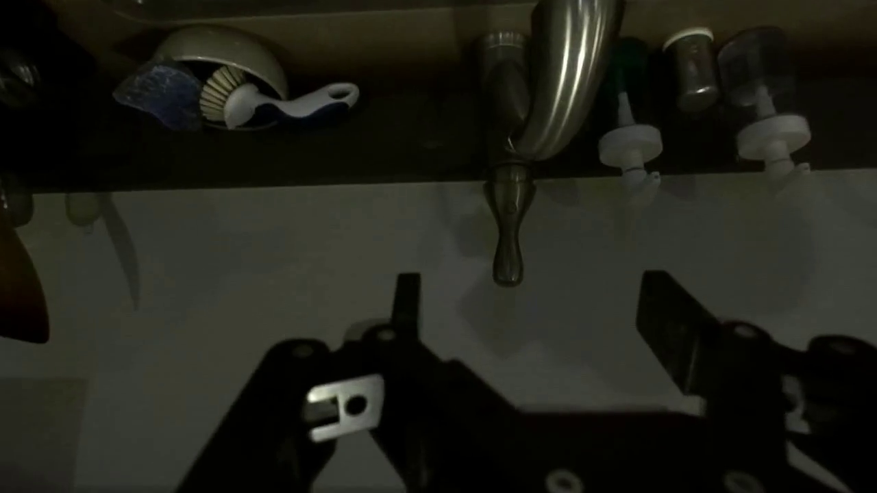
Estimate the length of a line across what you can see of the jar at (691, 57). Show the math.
Physical size ≈ 8.4 cm
Edge pixels: (684, 29), (705, 109)
Size in the image = sqrt((705 - 684)^2 + (109 - 29)^2) = 83 px
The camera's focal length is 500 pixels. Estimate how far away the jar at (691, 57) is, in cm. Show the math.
Depth = focal length * physical size / size in the image = 500 * 8.4 / 83 = 50.6 cm
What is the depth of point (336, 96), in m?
0.566
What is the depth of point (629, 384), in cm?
50.8
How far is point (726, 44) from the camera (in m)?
0.528
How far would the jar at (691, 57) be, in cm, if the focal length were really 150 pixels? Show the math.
Depth = focal length * physical size / size in the image = 150 * 8.4 / 83 = 15.2 cm
